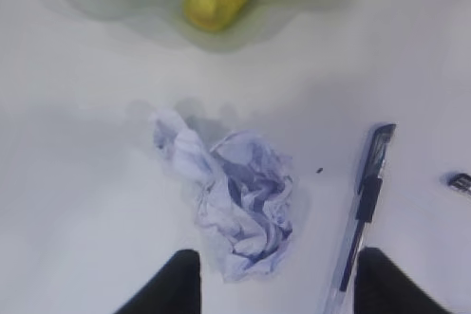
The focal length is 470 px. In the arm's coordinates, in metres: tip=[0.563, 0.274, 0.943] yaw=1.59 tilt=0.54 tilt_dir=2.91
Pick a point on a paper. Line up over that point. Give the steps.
Paper: at (242, 204)
Where the gripper would land: (237, 254)
Offset right in the image ≈ 0.000 m
Offset up in the image ≈ 0.026 m
Image right, in the arm's axes = (cos(yaw), sin(yaw)) = (cos(1.59), sin(1.59)) = (-0.019, 1.000)
Image up, in the arm's axes = (-sin(yaw), cos(yaw)) = (-1.000, -0.019)
Move = offset right · image right + offset up · image up = 0.000 · (-0.019, 1.000) + 0.026 · (-1.000, -0.019) = (-0.026, 0.000) m
Goal = tip + move = (0.563, 0.274) + (-0.026, 0.000) = (0.537, 0.274) m
Length of the move = √((-0.026)² + 0.000²) = 0.026 m
Already lined up (within 0.02 m)? 0.026 ≥ 0.02, so no
